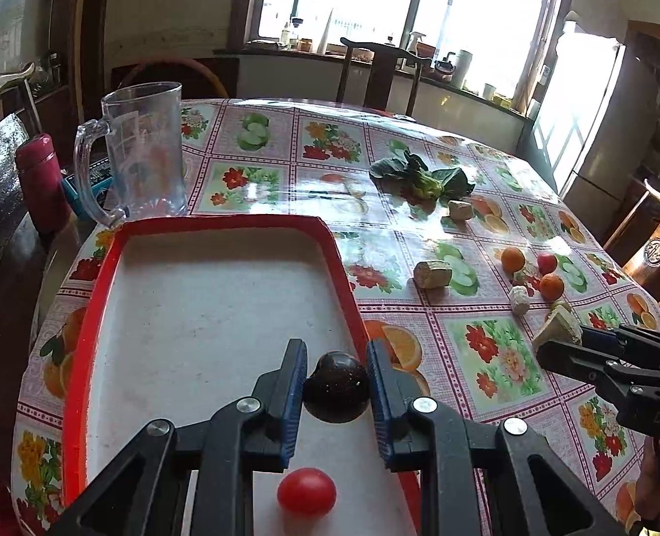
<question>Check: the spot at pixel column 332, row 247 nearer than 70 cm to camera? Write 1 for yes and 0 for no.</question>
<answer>1</answer>
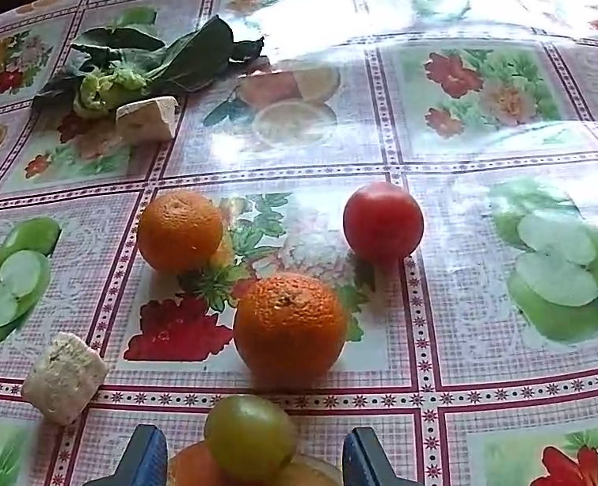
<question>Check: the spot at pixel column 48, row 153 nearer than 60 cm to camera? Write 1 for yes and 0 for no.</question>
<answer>1</answer>
